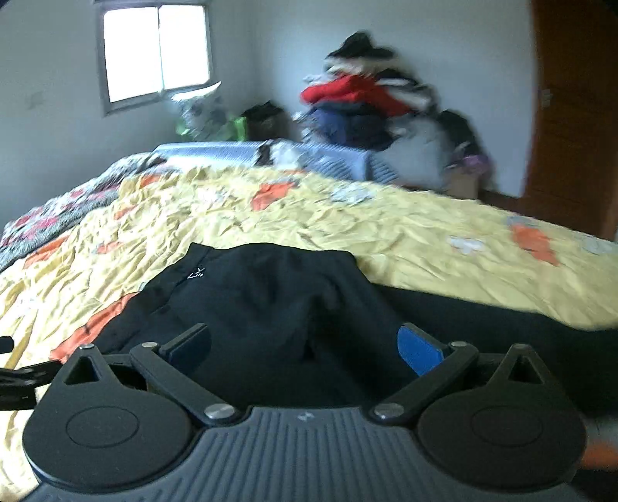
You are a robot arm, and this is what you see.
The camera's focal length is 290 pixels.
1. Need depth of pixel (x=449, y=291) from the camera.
Pixel (x=449, y=291) sits about 39.8 centimetres away.
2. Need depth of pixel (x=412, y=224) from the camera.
Pixel (x=412, y=224) sits about 59.6 centimetres away.
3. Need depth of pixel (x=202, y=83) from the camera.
Pixel (x=202, y=83) sits about 218.2 centimetres away.
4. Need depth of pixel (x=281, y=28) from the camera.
Pixel (x=281, y=28) sits about 219.7 centimetres away.
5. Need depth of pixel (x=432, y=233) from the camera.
Pixel (x=432, y=233) sits about 55.8 centimetres away.
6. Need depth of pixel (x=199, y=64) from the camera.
Pixel (x=199, y=64) sits about 208.5 centimetres away.
